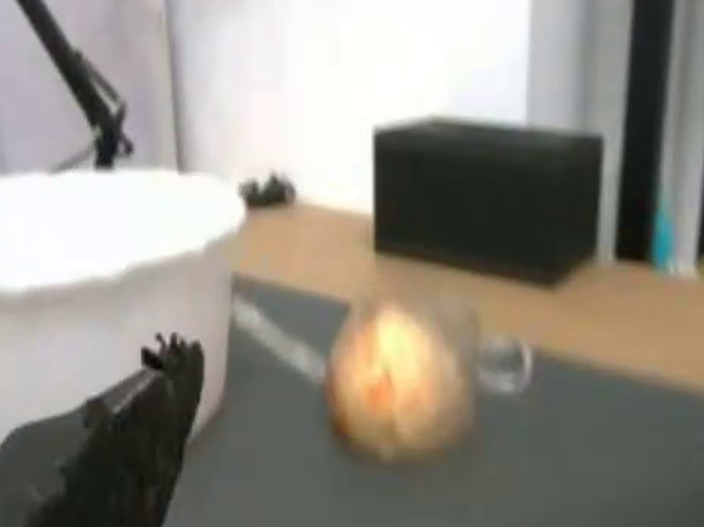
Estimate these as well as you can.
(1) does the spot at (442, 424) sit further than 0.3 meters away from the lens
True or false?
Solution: true
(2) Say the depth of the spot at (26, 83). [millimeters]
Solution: 1278 millimeters
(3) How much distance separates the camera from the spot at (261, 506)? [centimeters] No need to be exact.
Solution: 39 centimeters
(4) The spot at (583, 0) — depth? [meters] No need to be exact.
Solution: 0.93 meters
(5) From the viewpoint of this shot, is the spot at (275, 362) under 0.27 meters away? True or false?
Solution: false
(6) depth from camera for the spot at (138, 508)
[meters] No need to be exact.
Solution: 0.11 meters
